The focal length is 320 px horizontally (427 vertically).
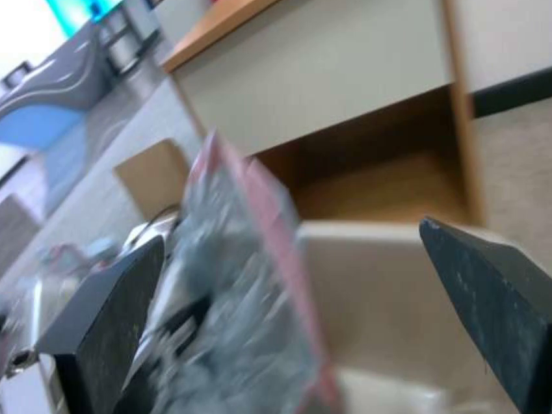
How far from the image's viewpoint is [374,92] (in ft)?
1.42

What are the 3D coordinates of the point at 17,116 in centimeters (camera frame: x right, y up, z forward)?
(-328.8, 86.2, 388.4)

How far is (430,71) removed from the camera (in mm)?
397

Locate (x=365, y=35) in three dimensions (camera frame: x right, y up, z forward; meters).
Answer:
(0.111, 0.160, 0.393)

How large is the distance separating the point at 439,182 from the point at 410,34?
0.941ft

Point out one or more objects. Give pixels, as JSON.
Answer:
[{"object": "trash can", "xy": [385, 294]}, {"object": "bag", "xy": [242, 294]}]

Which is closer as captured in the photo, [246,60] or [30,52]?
[246,60]

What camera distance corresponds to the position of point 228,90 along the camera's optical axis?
1.600ft

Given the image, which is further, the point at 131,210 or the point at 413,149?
the point at 131,210

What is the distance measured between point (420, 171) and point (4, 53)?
5063 mm

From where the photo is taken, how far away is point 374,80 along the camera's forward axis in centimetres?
42.4

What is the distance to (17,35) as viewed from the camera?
3.88 meters

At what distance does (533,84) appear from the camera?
26.41 inches

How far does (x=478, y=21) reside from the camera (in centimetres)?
65.8

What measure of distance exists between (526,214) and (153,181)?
3.515 ft

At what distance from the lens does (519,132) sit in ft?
2.14

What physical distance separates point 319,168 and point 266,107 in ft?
1.12

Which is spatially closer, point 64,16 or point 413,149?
point 413,149
